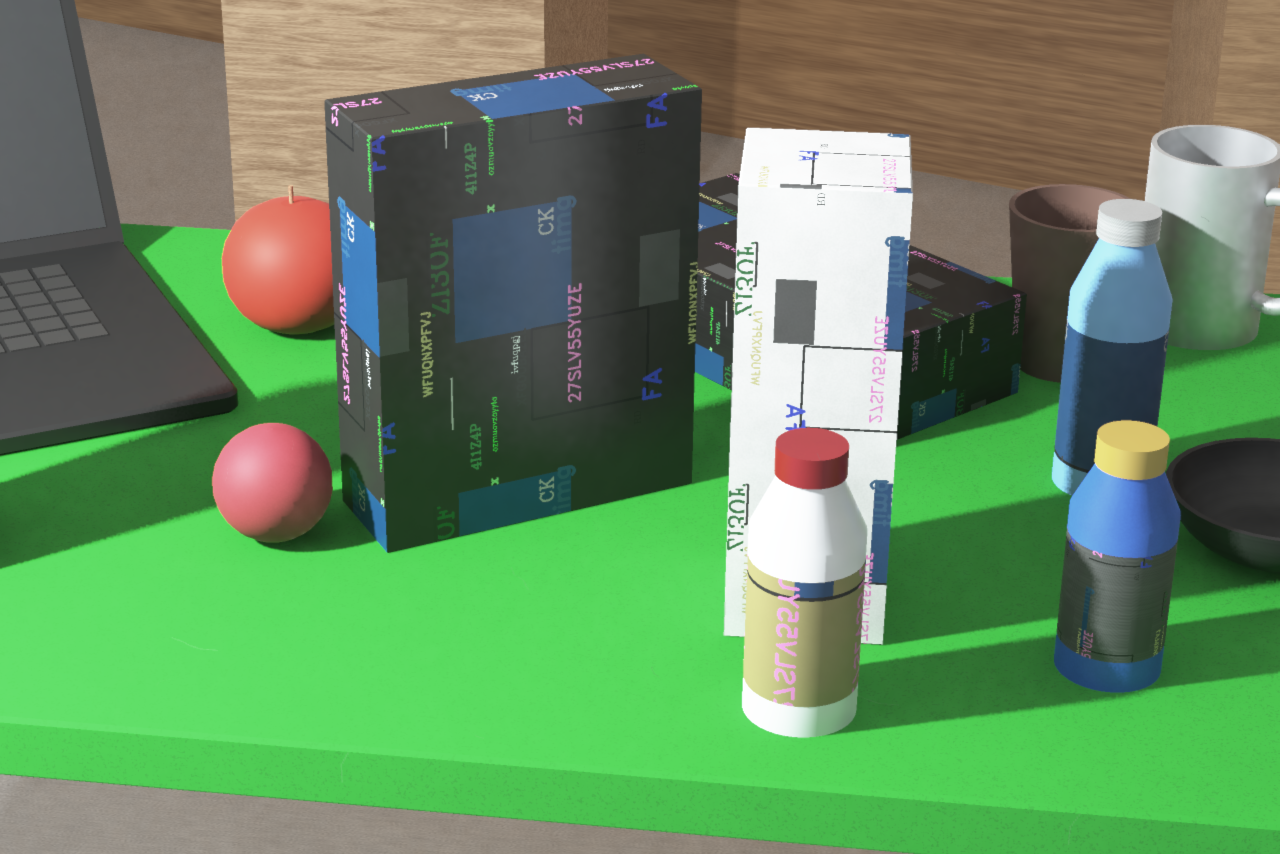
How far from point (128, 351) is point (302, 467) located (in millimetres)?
236

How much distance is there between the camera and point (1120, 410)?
3.908 feet

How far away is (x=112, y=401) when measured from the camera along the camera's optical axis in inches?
50.19

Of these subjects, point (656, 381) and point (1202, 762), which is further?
point (656, 381)

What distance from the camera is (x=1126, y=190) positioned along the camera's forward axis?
3.900 metres

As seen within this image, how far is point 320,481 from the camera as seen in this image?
3.759 feet

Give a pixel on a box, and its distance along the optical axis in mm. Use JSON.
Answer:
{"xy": [514, 294], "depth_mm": 1132}

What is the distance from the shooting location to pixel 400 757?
100.9 cm

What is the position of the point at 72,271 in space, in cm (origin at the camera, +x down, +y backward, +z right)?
(-9.1, -143.1, -33.3)

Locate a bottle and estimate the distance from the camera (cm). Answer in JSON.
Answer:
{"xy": [1119, 563], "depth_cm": 102.8}

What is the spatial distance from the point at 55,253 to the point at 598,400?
1.444 feet

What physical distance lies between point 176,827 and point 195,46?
2532 millimetres

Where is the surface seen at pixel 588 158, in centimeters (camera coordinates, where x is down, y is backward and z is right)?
(-12.3, -112.0, -2.4)

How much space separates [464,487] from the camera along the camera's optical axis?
1.162 meters

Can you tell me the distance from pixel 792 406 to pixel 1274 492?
30.0cm

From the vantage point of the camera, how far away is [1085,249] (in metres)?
1.295

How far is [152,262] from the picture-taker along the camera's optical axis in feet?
4.844

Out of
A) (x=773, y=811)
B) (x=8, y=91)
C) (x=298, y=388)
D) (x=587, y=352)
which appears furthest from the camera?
(x=8, y=91)
